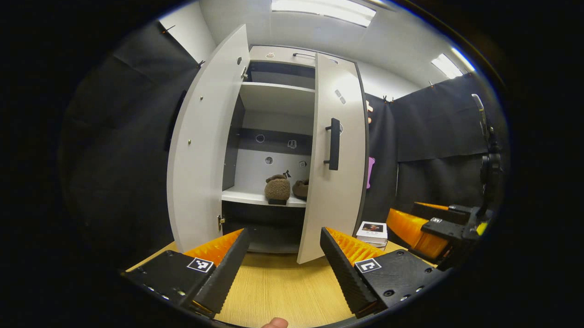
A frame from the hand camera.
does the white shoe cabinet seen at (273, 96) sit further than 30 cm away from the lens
Yes.
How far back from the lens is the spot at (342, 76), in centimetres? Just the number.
41.6
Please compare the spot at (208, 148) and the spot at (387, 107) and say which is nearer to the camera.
spot at (208, 148)
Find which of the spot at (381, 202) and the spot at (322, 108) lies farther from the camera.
spot at (381, 202)
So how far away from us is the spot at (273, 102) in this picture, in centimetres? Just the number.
62.9
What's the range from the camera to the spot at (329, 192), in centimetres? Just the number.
34.6
